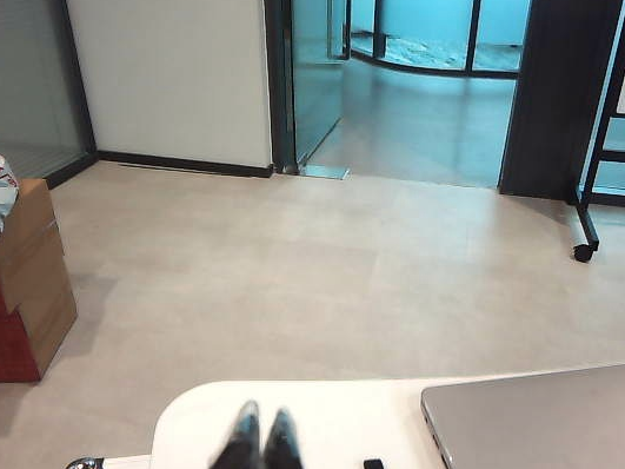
(1) depth of point column 140, row 325
Use metres. Roughly is fine. Answer in JSON.
Solution: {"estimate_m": 1.6}
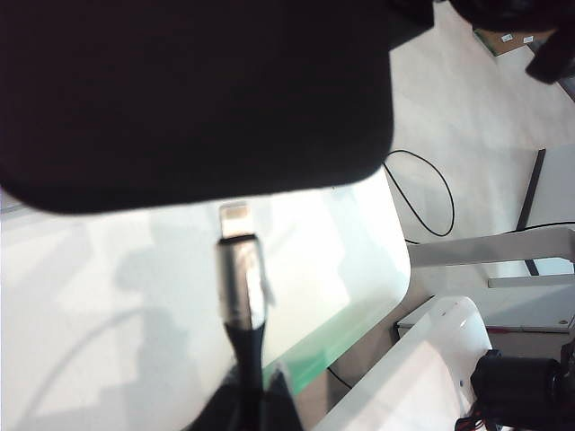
(2) depth of point column 324, row 367
Use metres. Roughly is fine. Answer in JSON.
Solution: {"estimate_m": 0.3}
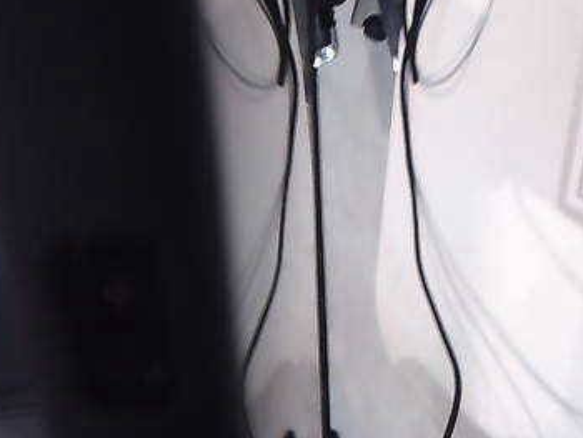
(3) depth of point column 497, row 337
Use metres. Roughly is fine. Answer in JSON.
Solution: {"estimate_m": 0.4}
